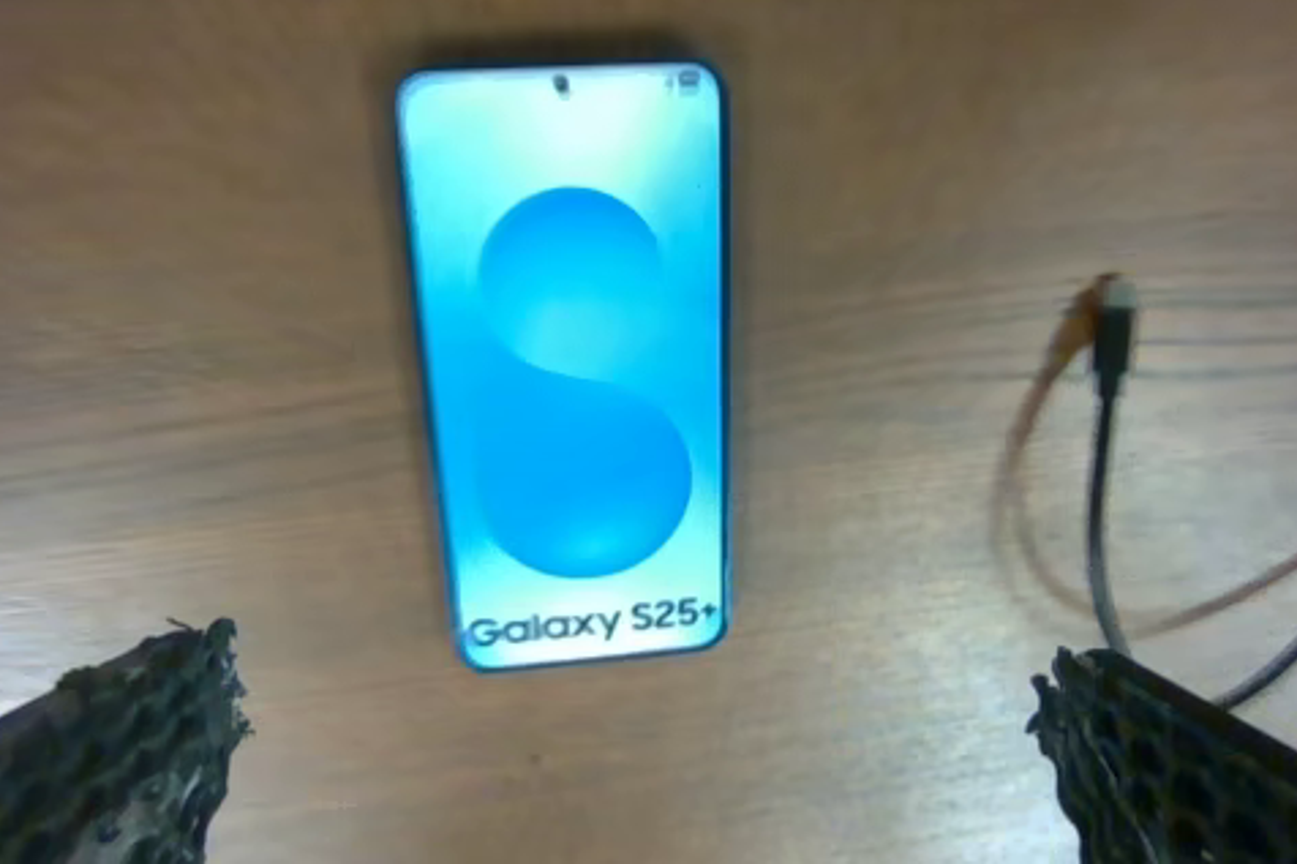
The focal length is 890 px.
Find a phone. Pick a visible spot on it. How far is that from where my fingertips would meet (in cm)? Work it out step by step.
Where the fingertips would meet: at (649, 689), depth ≈ 9.5 cm
Phone: at (562, 153), depth ≈ 20.0 cm
Forward = object depth − fingertip depth = 20.0 − 9.5 = 10.5 cm
Right of the fingertips ≈ -2.1 cm
Down from the fingertips ≈ -8.4 cm
Straight-line distance = √(forward² + right² + down²) = √(10.5² + (-2.1)² + (-8.4)²) = 13.6 cm
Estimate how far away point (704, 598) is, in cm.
24.3
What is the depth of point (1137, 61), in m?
0.222
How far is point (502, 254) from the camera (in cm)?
20.5
